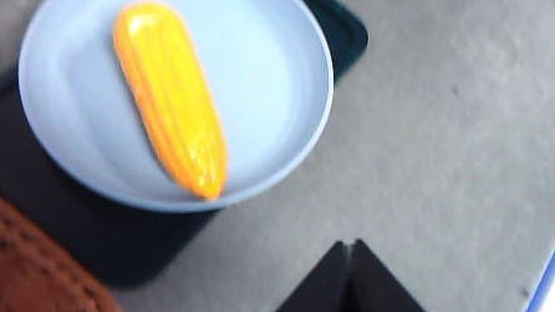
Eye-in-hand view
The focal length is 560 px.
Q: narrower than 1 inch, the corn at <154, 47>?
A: no
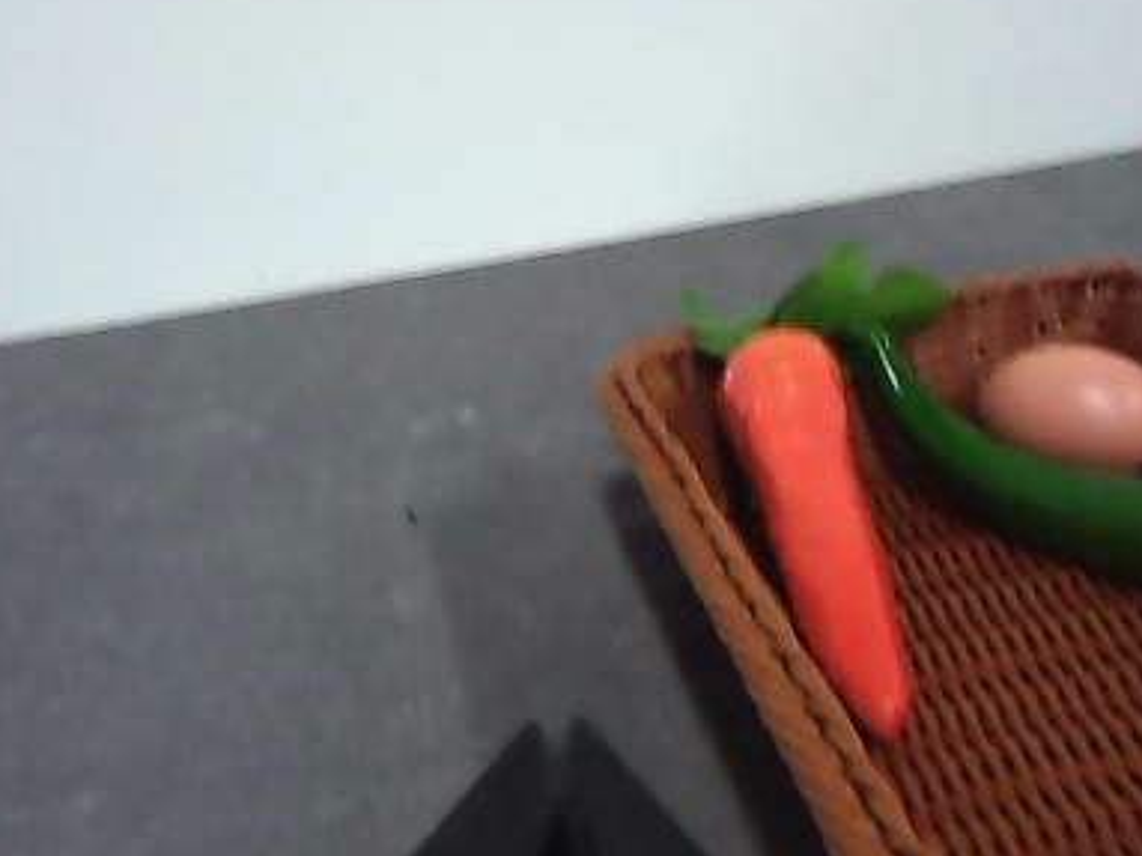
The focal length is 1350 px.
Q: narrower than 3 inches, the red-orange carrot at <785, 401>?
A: yes
